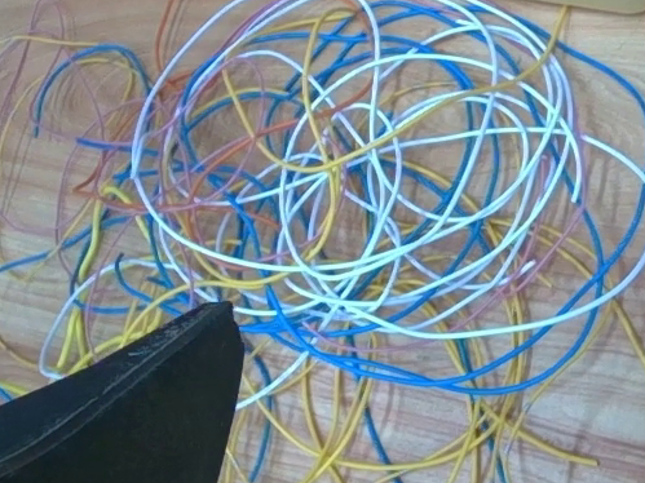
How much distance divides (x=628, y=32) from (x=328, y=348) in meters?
0.163

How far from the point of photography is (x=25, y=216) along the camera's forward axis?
42.4 centimetres

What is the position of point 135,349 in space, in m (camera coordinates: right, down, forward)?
(-0.026, 0.015, 0.124)

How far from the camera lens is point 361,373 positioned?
0.996 feet

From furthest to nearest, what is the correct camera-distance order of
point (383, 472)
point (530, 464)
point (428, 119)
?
point (428, 119), point (383, 472), point (530, 464)

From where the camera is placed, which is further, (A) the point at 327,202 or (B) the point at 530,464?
(A) the point at 327,202

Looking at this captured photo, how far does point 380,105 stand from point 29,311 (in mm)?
192

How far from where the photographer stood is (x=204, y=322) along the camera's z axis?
5.39 inches

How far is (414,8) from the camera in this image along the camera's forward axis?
1.108 feet

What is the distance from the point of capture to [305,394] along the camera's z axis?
0.323 m

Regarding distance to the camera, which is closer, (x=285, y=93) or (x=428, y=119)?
(x=428, y=119)

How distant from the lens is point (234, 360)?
5.96 inches

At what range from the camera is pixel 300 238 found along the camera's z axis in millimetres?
342

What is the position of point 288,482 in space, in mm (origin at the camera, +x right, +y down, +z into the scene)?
(-11, 90, 318)

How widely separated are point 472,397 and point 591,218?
75 millimetres

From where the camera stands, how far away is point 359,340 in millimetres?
317

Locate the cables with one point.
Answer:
[367, 156]

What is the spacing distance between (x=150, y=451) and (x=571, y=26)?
24.6cm
